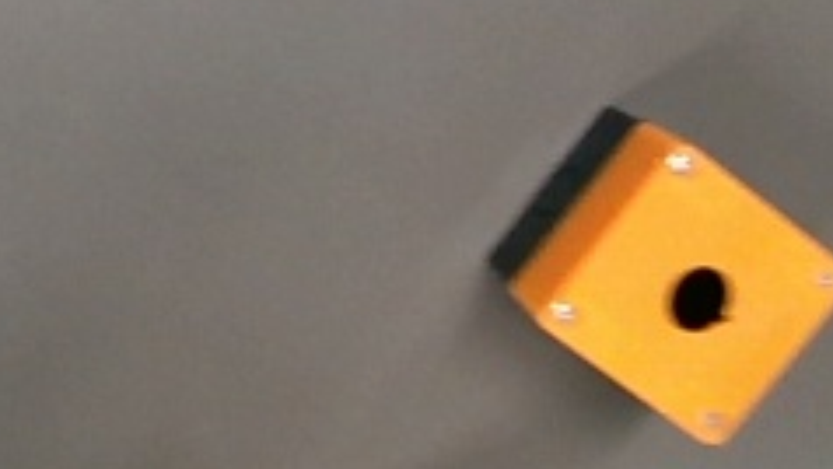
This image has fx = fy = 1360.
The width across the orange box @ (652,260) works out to 0.096 m.
